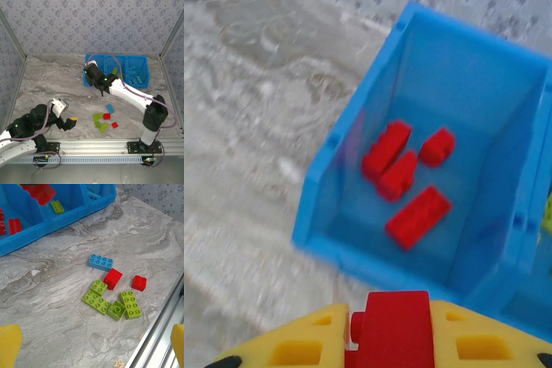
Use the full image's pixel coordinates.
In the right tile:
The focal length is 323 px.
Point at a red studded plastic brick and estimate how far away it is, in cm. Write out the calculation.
Location: (391, 329)
Edge pixels: (358, 343), (432, 343)
Size in the image = 432 − 358 = 74 px
Physical size ≈ 1.6 cm
Distance from the camera = focal length × physical size ÷ size in the image = 323 × 1.6 ÷ 74 = 7.0 cm
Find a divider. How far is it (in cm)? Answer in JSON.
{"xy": [534, 165], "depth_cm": 24.2}
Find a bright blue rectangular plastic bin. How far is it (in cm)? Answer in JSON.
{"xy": [326, 197], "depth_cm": 25.2}
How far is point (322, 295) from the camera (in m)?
0.291
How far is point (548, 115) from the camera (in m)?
0.265
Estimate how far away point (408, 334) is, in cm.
7.2
